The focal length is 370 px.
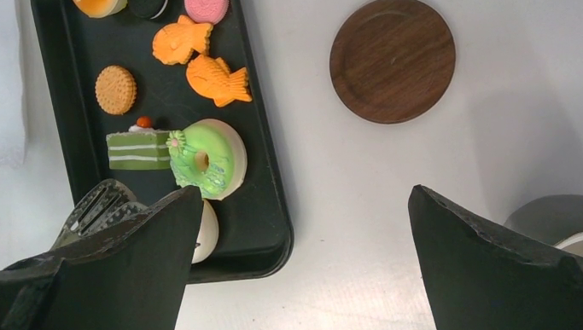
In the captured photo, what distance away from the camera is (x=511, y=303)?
7.4 centimetres

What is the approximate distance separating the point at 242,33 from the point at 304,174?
0.402 ft

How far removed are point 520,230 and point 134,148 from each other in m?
0.313

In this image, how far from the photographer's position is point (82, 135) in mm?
398

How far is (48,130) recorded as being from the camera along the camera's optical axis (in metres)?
0.434

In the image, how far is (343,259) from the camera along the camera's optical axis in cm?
29.5

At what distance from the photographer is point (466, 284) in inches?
3.74

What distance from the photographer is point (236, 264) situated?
32.9 cm

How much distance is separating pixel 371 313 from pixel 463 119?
0.536ft

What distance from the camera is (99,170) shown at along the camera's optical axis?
1.323ft

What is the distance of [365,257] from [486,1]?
0.201 metres

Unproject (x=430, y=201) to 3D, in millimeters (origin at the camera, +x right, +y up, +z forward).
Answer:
(47, -12, 122)

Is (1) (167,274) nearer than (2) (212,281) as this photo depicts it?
Yes

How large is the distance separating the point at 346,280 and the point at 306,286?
0.123 ft

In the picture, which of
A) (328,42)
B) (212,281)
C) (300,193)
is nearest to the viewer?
(328,42)

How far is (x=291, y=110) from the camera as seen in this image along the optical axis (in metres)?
0.298

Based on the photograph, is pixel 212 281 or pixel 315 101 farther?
pixel 212 281

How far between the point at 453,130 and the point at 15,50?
47.0 centimetres

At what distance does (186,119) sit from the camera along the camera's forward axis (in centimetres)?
34.6

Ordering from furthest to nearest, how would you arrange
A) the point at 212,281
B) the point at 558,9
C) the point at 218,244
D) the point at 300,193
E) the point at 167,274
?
the point at 218,244, the point at 212,281, the point at 300,193, the point at 558,9, the point at 167,274

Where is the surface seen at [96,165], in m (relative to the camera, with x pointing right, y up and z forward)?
(-0.209, -0.001, 0.403)

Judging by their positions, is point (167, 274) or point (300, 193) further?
point (300, 193)

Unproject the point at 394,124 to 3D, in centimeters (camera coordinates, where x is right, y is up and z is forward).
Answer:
(7.6, 3.0, 26.5)
